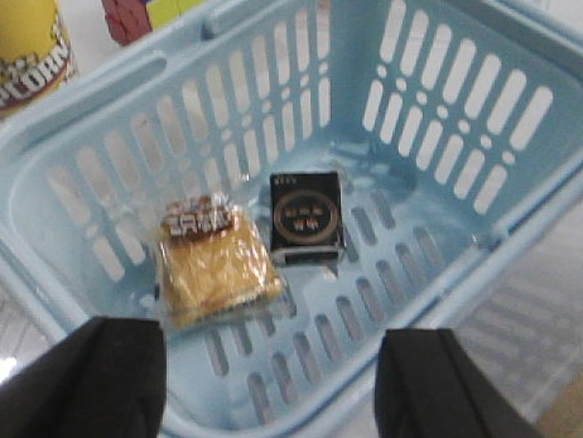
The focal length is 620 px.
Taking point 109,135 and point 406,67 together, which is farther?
point 406,67

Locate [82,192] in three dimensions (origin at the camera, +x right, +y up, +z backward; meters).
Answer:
(-0.125, 0.016, -0.369)

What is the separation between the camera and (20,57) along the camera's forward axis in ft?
1.478

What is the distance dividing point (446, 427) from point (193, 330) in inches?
15.00

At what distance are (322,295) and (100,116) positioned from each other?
20.9 centimetres

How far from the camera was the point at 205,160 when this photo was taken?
0.442 meters

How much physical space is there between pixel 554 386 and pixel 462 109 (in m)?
0.202

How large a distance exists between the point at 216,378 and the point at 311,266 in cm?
11.0

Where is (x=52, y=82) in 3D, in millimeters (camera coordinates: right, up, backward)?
(-189, 108, -488)

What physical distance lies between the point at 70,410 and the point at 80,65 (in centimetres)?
57.4

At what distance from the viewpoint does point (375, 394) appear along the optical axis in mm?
115

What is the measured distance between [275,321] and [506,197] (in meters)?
0.186

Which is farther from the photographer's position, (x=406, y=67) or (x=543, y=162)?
(x=406, y=67)

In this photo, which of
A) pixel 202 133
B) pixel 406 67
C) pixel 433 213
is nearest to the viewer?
pixel 202 133

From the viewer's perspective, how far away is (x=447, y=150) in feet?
1.599

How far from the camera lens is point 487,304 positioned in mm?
468

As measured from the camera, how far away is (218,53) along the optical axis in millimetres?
384

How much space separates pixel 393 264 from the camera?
476 millimetres

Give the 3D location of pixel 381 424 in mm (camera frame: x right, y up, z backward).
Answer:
(16, -36, -109)

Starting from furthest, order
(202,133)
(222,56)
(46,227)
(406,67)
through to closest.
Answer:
1. (406,67)
2. (202,133)
3. (222,56)
4. (46,227)

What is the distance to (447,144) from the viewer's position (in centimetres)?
46.0

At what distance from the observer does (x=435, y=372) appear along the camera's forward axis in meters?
0.099

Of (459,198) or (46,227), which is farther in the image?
(459,198)
